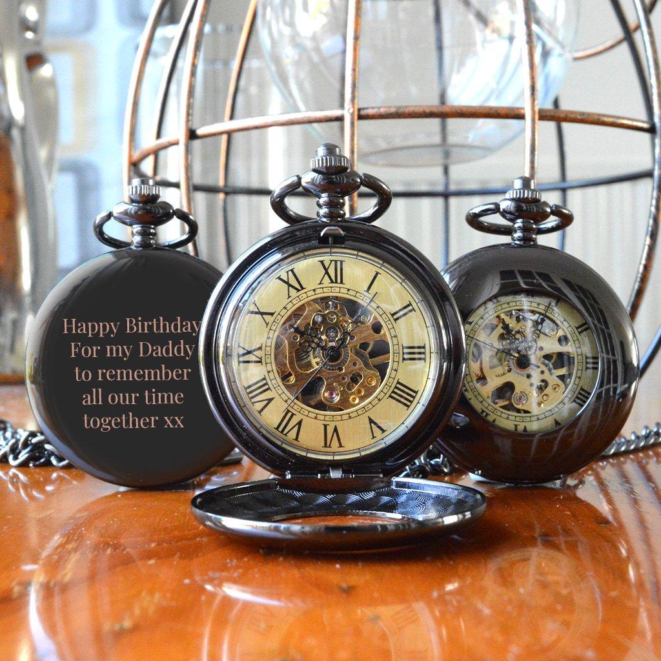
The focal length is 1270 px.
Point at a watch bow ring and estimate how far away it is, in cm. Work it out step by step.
Pixel: (330, 189)
Edges: (274, 190), (388, 189)
Size in the image = sqrt((388 - 274)^2 + (190 - 189)^2) = 114 px
Actual size: about 2.1 cm
Depth = focal length * actual size / size in the image = 1270 * 2.1 / 114 = 23.4 cm
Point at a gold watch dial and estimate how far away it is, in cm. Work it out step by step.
Pixel: (333, 352)
Edges: (220, 354), (438, 354)
Size in the image = 438 - 220 = 218 px
Actual size: about 3.9 cm
Depth = focal length * actual size / size in the image = 1270 * 3.9 / 218 = 22.7 cm
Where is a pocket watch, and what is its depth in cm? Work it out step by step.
Pixel: (334, 372)
Edges: (328, 144), (337, 547)
Size in the image = sqrt((337 - 328)^2 + (547 - 144)^2) = 403 px
Actual size: about 7.2 cm
Depth = focal length * actual size / size in the image = 1270 * 7.2 / 403 = 22.7 cm
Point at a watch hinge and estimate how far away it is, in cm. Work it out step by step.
Pixel: (332, 474)
Edges: (284, 474), (383, 473)
Size in the image = sqrt((383 - 284)^2 + (474 - 473)^2) = 99 px
Actual size: about 1.8 cm
Depth = focal length * actual size / size in the image = 1270 * 1.8 / 99 = 23.1 cm
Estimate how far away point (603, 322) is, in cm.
24.6
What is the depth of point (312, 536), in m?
0.198
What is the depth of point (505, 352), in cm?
24.5
